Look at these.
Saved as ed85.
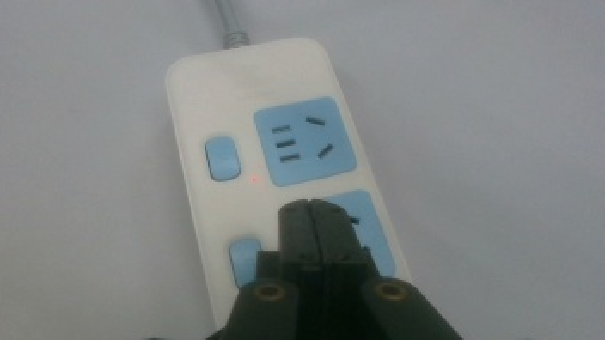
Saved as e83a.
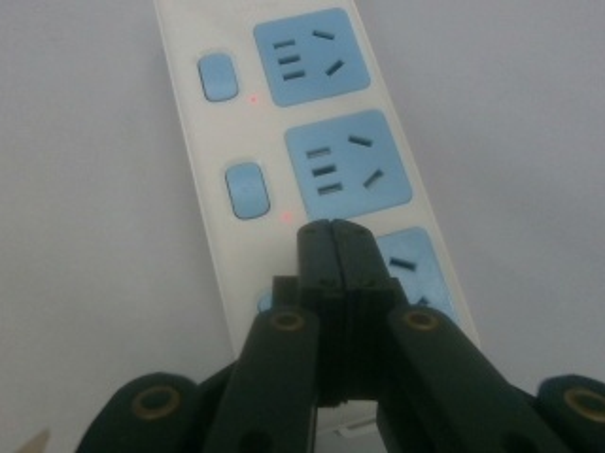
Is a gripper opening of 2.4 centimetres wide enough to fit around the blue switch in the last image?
yes
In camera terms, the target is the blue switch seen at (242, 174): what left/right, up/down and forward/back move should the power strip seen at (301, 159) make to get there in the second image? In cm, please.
left by 1.9 / down by 0.5 / back by 0.2
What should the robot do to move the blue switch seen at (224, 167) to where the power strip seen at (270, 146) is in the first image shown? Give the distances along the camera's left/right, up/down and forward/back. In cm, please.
right by 1.8 / up by 0.8 / forward by 0.3
